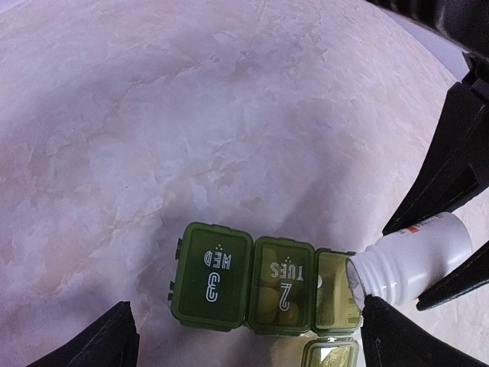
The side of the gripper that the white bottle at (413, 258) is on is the right.
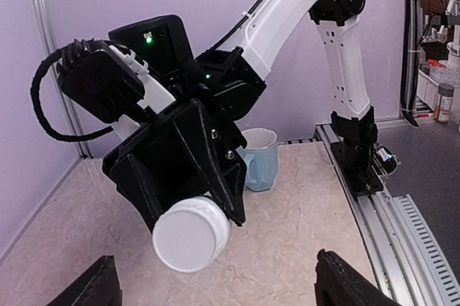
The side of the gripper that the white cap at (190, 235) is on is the left.
